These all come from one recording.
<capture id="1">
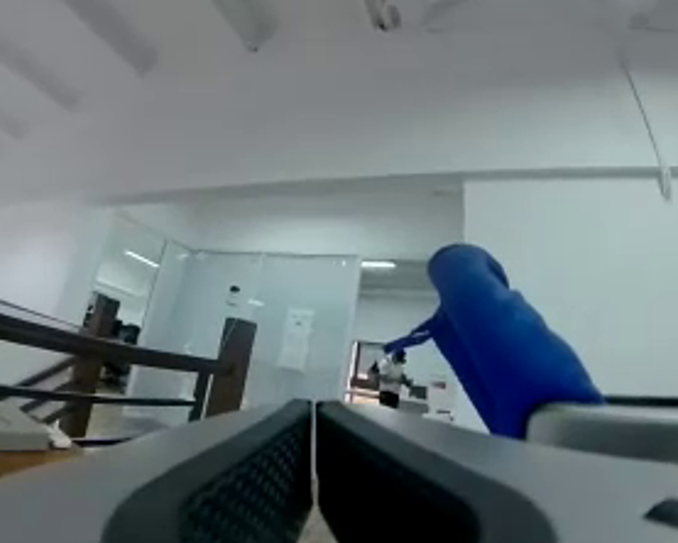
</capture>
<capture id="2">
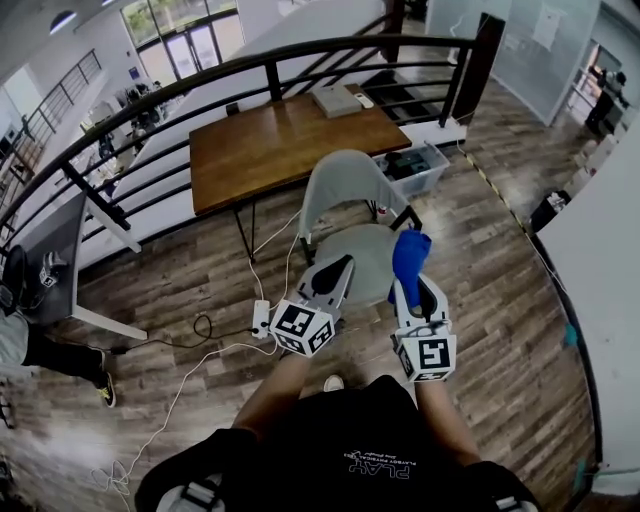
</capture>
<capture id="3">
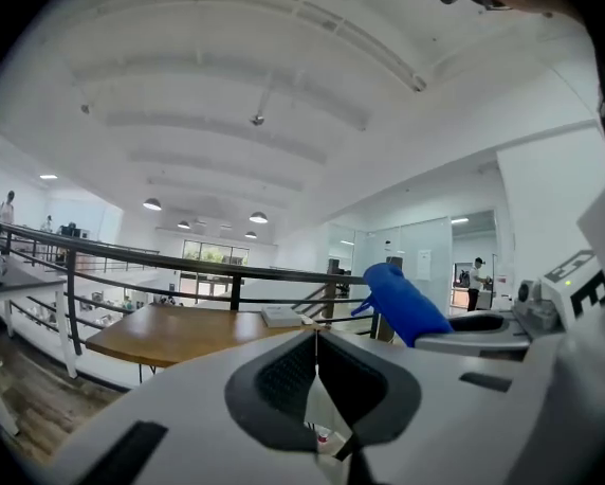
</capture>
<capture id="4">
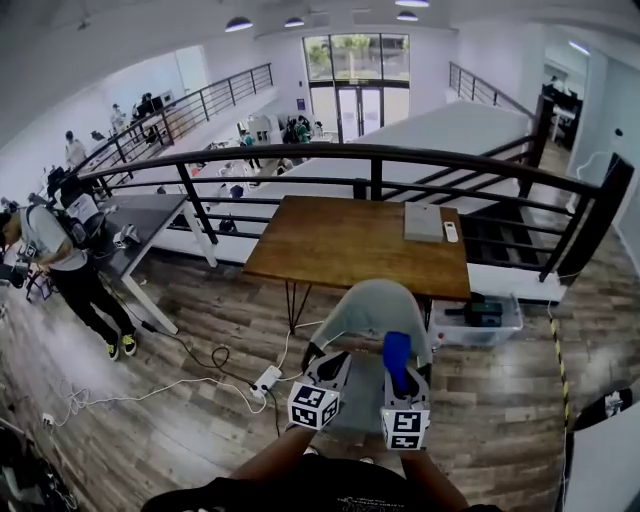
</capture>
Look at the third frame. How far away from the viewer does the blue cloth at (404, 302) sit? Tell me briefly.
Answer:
The depth is 0.13 m.
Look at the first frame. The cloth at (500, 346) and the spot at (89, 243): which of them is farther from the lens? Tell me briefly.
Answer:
The spot at (89, 243) is the more distant one.
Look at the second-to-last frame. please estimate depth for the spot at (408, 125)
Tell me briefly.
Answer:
1.54 m, roughly.
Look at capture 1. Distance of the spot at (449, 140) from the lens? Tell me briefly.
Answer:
Approximately 1.90 m.
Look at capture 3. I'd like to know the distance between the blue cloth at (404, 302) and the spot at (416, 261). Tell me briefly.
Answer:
~3.88 m
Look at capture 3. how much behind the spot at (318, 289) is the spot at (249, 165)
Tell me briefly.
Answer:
by 1.09 m
